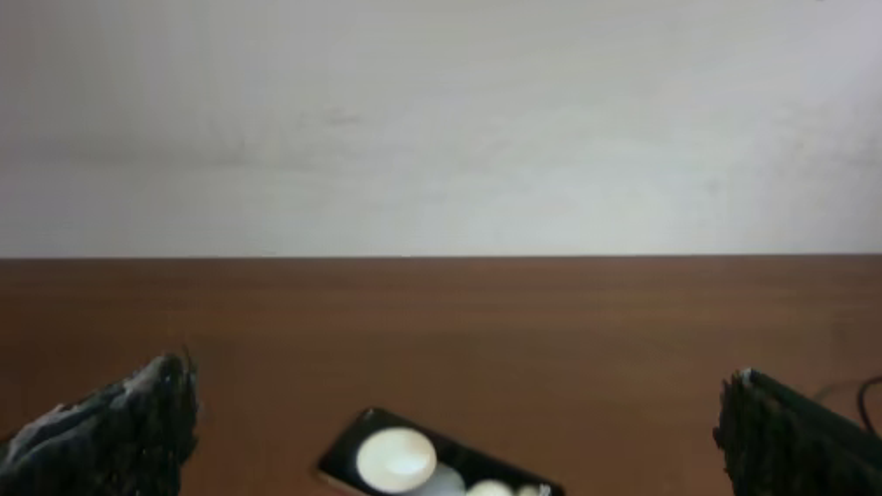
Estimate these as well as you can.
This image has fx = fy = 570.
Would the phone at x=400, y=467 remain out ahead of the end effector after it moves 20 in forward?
no

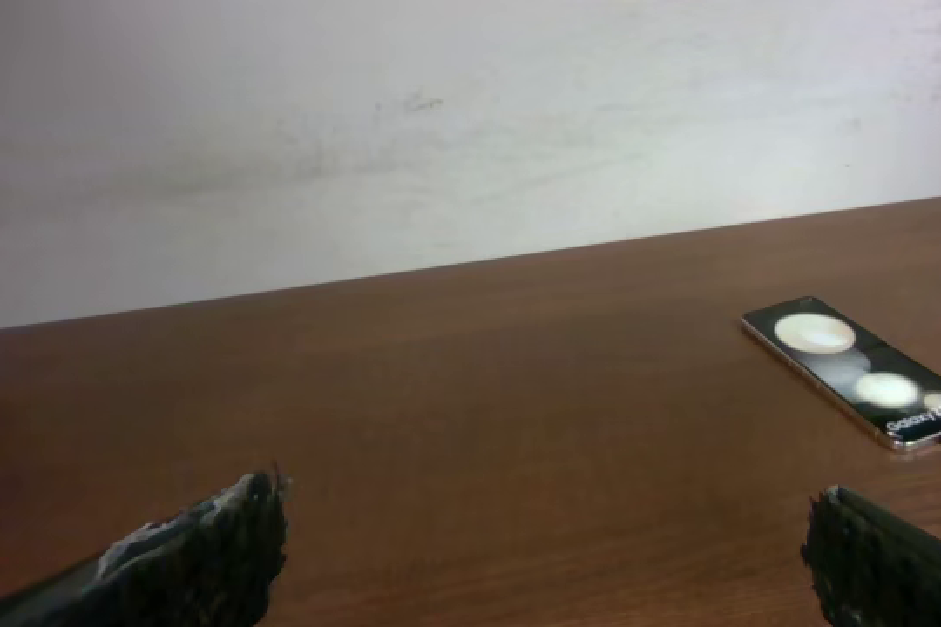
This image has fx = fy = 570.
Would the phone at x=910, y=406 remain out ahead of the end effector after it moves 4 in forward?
yes

